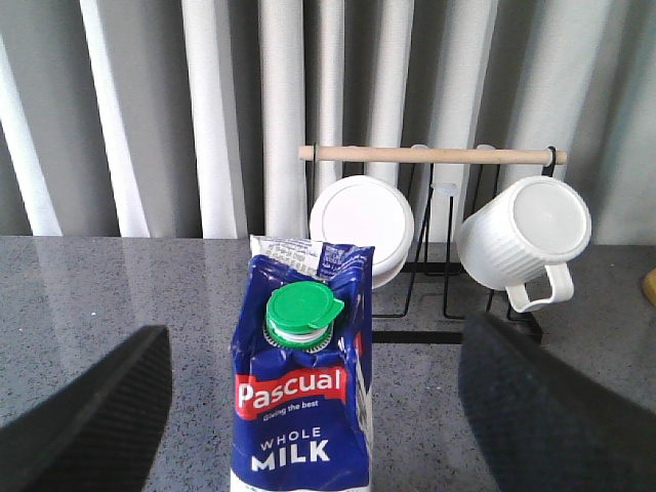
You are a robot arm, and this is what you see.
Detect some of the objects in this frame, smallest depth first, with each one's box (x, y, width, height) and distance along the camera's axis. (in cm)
1. blue milk carton: [231, 237, 142, 255], 21.5 cm
2. white mug: [310, 175, 104, 114], 40.8 cm
3. white mug: [456, 176, 135, 137], 40.8 cm
4. black wire mug rack: [299, 145, 268, 199], 50.9 cm
5. white curtain: [0, 0, 656, 244], 58.3 cm

